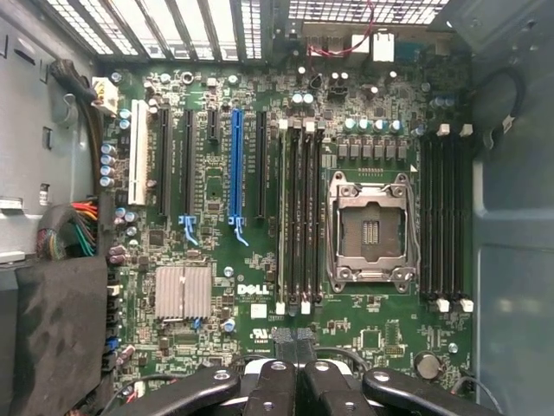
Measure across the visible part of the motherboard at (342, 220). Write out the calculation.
Physical size: about 30.8 cm
Edges: (114, 220), (469, 220)
Size in the image = 469 - 114 = 355 px
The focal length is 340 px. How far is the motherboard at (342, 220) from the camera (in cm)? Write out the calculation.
Depth = focal length * physical size / size in the image = 340 * 30.8 / 355 = 29.5 cm
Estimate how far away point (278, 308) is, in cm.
28.4
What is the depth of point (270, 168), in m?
0.299
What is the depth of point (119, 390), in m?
0.282
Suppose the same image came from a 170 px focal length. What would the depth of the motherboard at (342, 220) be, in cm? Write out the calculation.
Depth = focal length * physical size / size in the image = 170 * 30.8 / 355 = 14.7 cm
